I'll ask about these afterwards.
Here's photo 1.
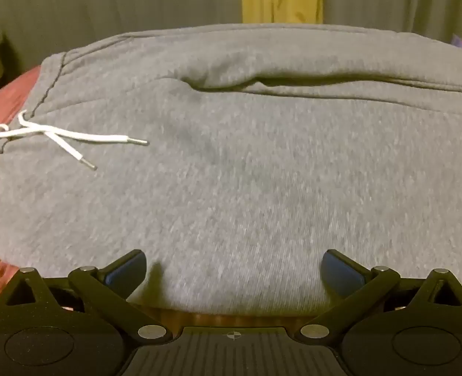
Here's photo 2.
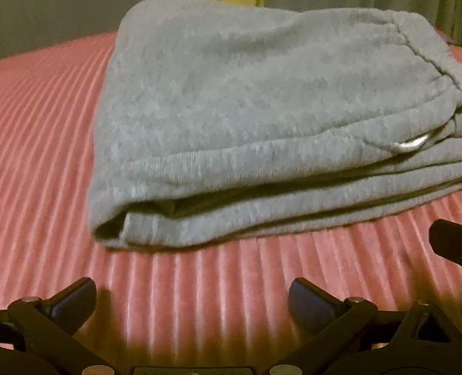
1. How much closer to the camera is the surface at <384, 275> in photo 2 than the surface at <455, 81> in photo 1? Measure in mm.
120 millimetres
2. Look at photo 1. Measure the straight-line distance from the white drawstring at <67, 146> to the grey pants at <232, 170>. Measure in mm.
Approximately 172 millimetres
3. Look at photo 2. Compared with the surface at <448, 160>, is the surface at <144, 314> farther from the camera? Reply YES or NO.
NO
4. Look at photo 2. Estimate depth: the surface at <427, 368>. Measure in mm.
Approximately 55 millimetres
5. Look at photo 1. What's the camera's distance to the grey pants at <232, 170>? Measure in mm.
Approximately 212 millimetres
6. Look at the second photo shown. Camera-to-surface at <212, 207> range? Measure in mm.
Approximately 154 millimetres
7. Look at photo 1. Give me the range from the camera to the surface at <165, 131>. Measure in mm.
Approximately 241 millimetres
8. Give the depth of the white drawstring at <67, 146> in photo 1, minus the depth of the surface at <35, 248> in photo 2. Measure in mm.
96 millimetres
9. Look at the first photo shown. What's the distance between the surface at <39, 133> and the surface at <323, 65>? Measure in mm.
Approximately 323 millimetres
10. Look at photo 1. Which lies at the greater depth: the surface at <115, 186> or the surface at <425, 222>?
The surface at <115, 186>
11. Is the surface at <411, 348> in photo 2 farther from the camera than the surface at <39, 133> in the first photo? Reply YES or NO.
NO
